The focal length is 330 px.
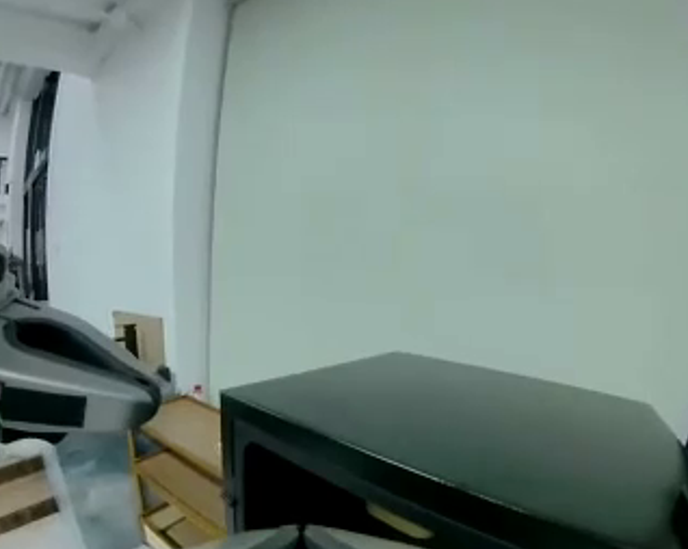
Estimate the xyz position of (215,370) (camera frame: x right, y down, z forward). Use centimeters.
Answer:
(-60.1, 43.1, 140.0)

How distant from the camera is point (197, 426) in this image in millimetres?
960

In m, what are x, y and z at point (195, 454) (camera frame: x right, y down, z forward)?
(-0.421, 0.497, 0.766)

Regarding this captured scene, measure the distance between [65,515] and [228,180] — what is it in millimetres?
1750

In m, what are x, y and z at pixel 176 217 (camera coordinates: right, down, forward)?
(-0.700, -0.273, 1.323)

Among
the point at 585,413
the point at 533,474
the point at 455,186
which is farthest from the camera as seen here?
the point at 455,186

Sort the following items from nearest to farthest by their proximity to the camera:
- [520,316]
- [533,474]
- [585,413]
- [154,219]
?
[533,474] → [585,413] → [520,316] → [154,219]

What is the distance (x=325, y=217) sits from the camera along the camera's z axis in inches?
46.23

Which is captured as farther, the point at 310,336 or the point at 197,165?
the point at 197,165

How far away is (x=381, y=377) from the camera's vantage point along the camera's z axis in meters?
0.37

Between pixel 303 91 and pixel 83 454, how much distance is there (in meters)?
1.62

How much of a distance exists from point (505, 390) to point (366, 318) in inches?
28.45

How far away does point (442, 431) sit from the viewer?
22.9 centimetres

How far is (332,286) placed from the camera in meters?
1.14

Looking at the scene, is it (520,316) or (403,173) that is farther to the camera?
(403,173)

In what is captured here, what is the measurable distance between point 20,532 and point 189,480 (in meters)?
1.09

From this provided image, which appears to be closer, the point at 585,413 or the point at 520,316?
the point at 585,413

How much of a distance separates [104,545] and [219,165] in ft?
5.82

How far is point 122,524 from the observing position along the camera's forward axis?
35.76 inches

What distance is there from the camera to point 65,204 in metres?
2.23

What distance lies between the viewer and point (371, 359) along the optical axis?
46.8 cm

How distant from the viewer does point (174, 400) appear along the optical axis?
3.850ft

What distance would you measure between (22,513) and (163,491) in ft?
3.38
